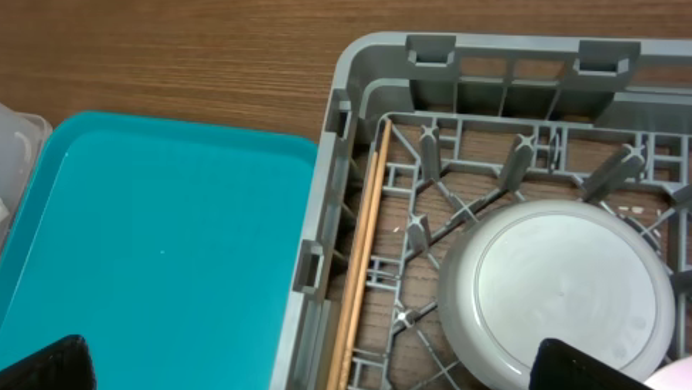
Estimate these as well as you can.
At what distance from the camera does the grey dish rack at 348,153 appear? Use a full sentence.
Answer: Along the camera's viewing axis, the grey dish rack at 348,153 is 30.9 cm out.
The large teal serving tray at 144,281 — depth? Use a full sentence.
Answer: Seen from the camera, the large teal serving tray at 144,281 lies at a depth of 38.3 cm.
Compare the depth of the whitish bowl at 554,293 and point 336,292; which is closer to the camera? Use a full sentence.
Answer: Between the whitish bowl at 554,293 and point 336,292, the one closer to the camera is the whitish bowl at 554,293.
